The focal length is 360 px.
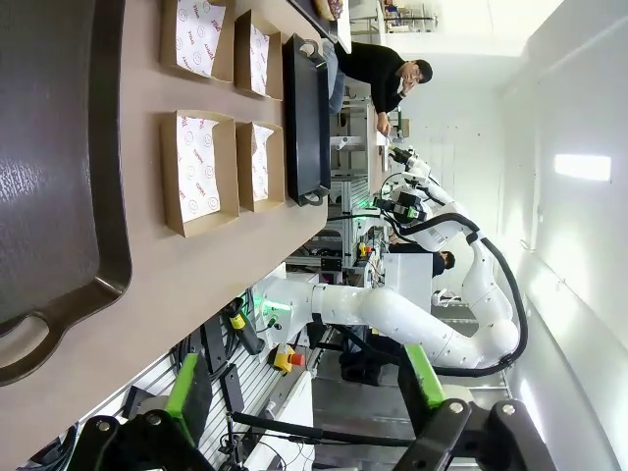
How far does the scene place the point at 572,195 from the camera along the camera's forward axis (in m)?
2.561

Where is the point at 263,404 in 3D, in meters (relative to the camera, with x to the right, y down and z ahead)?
(-0.155, 0.512, 1.014)

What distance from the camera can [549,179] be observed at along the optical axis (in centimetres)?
303.7

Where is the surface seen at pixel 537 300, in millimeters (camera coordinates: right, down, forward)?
(2434, 663, 3285)

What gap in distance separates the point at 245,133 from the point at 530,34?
429.3 cm

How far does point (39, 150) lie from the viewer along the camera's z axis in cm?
21.7

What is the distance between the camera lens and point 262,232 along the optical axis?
65.4cm

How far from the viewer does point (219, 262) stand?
511 millimetres

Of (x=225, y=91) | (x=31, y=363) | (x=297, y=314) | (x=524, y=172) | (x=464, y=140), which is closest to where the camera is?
(x=31, y=363)

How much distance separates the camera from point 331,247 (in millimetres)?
2565

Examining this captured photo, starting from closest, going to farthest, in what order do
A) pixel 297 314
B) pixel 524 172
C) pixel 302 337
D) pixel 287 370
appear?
pixel 297 314, pixel 287 370, pixel 302 337, pixel 524 172

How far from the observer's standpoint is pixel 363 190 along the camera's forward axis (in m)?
2.644

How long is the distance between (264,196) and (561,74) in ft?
11.014

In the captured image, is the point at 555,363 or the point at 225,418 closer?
the point at 225,418

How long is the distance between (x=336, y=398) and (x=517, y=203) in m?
3.269

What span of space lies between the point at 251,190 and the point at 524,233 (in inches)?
163.03

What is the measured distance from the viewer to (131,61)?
0.306m

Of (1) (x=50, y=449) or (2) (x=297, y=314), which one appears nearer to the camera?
(1) (x=50, y=449)

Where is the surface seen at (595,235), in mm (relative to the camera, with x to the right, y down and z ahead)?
(2231, -38, 2177)

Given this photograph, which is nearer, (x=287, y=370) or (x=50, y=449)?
(x=50, y=449)

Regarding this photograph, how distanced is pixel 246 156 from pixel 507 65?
14.250 ft

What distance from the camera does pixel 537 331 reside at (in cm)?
325.7

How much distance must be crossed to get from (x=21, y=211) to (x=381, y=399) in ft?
13.589
